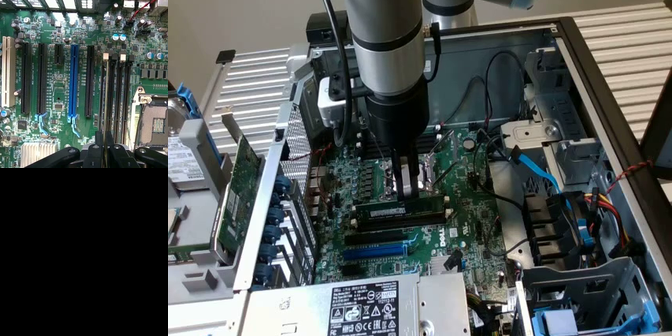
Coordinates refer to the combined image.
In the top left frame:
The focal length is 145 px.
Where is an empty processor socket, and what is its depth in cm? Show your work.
Pixel: (158, 125)
Edge pixels: (156, 145), (160, 106)
Apparent span = √((160 − 156)² + (145 − 106)²) = 39 px
True span ≈ 5.4 cm
Depth = focal length × true span / apparent span = 145 × 5.4 / 39 = 20.1 cm
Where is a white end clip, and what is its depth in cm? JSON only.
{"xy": [105, 56], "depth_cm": 17.1}
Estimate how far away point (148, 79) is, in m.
0.191
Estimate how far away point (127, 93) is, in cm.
19.1
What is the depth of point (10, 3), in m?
0.170
